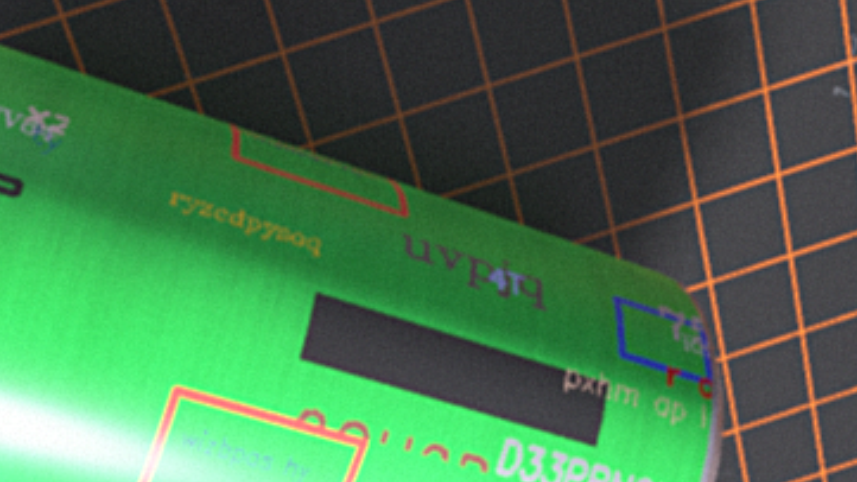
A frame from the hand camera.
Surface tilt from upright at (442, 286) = 41°
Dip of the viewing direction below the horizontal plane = 71°
